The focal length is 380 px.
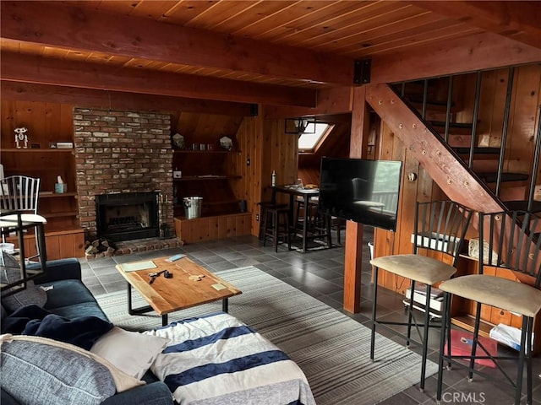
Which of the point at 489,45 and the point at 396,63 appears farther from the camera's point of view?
the point at 396,63

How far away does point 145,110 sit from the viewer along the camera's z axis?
5.66 m

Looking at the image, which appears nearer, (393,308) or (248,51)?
(248,51)

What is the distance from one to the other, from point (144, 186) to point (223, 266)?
1.99 meters

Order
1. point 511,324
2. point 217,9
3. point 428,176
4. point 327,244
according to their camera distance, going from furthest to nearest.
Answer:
point 327,244
point 428,176
point 511,324
point 217,9

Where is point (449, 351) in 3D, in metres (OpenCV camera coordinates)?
(1.24, 1.03, 2.63)

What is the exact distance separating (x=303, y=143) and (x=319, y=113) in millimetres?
3560

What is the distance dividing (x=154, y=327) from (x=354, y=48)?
283 centimetres

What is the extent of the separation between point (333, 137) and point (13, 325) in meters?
6.98

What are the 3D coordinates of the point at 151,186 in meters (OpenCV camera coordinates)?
(-1.89, -0.25, 6.03)

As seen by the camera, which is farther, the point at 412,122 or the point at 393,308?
the point at 393,308

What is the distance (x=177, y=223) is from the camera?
622cm

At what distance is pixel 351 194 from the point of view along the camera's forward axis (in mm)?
3348

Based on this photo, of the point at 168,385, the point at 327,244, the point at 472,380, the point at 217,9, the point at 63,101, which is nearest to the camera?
the point at 168,385

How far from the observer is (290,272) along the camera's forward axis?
4762 mm

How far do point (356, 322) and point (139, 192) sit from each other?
13.1 ft

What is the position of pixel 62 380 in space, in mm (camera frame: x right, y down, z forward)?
(-734, 627, 1337)

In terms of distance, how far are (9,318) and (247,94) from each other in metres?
3.16

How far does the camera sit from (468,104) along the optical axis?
378 cm

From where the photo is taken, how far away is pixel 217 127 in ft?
22.2

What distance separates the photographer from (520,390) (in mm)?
2037

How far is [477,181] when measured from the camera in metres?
2.55

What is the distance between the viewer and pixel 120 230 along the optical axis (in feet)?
19.5
